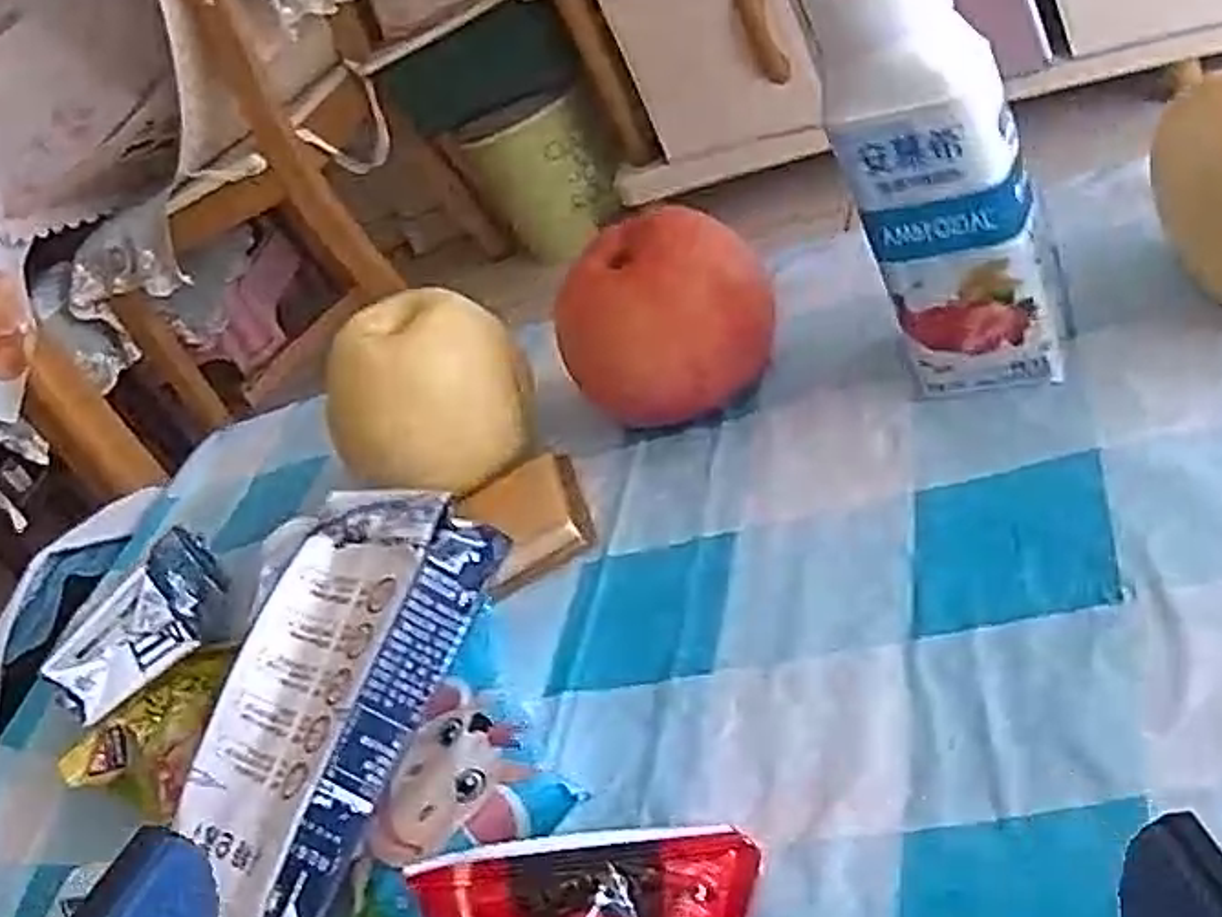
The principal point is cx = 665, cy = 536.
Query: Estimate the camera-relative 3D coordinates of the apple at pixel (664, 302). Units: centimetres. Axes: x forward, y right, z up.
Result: [36.2, -0.4, 7.0]
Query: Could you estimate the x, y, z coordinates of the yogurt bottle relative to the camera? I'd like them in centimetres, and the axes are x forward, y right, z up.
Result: [28.1, 6.4, 10.5]
